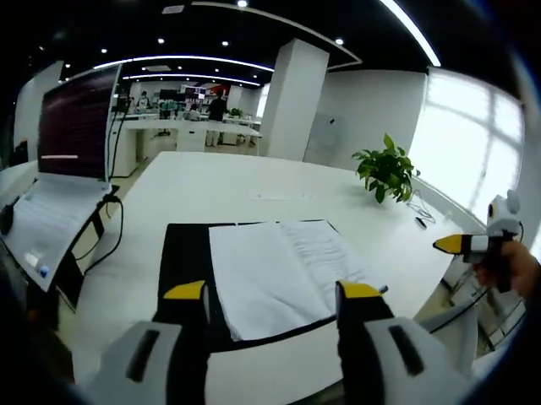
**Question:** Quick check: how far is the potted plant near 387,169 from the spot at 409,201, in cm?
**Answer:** I'd say 67.5 cm.

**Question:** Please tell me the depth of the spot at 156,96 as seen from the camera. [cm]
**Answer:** Approximately 440.7 cm.

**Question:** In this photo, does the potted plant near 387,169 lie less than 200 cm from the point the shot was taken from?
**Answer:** Yes

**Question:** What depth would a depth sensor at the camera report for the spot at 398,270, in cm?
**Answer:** 40.6 cm.

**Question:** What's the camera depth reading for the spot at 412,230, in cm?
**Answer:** Close to 67.4 cm.

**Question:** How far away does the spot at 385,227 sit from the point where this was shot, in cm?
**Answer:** Somewhere near 64.5 cm.

